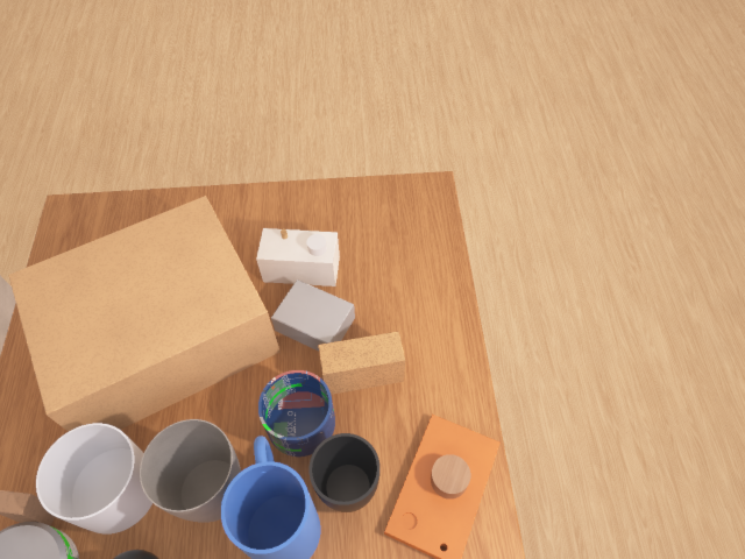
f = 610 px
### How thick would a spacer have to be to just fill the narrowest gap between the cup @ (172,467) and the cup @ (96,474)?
1.3 centimetres

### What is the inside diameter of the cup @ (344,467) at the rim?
5.7 centimetres

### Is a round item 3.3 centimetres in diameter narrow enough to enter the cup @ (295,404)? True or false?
True

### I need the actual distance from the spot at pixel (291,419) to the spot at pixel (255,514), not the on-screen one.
9.6 centimetres

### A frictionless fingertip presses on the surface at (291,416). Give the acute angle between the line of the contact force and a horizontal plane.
90°

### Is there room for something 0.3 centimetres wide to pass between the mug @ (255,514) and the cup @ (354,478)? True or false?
True

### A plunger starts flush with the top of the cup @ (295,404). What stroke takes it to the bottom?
4.8 centimetres

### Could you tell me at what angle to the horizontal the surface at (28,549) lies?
0°

